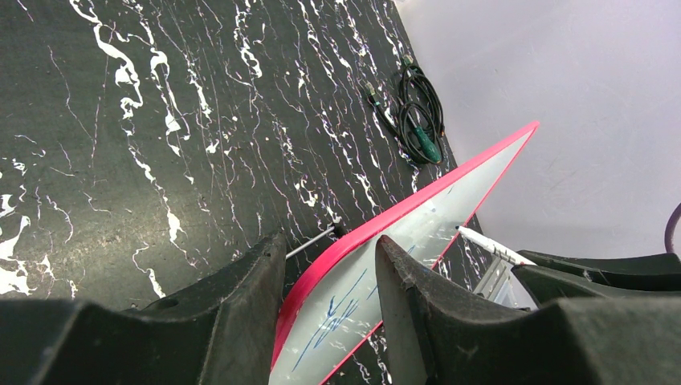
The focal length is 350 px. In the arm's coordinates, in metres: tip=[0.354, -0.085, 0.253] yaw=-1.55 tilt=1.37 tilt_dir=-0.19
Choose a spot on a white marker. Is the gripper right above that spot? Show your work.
White marker: pixel (488, 244)
Where the gripper would land: (328, 237)
Error right in the image ~ 0.190 m
Error up in the image ~ 0.035 m, ignoring height (the point only appears below the landing spot because of the viewpoint)
Image right, in the arm's axes = (cos(yaw), sin(yaw)) = (cos(-1.55), sin(-1.55)) = (0.021, -1.000)
Image up, in the arm's axes = (-sin(yaw), cos(yaw)) = (1.000, 0.021)
Move = error right * image right + error up * image up = 0.190 * (0.021, -1.000) + 0.035 * (1.000, 0.021) = (0.039, -0.189) m
New position = tip + move = (0.354, -0.085) + (0.039, -0.189) = (0.393, -0.274) m
Length of the move = sqrt(0.039**2 + (-0.189)**2) = 0.193 m
Lined up (within 0.02 m)? 0.193 >= 0.02, so no
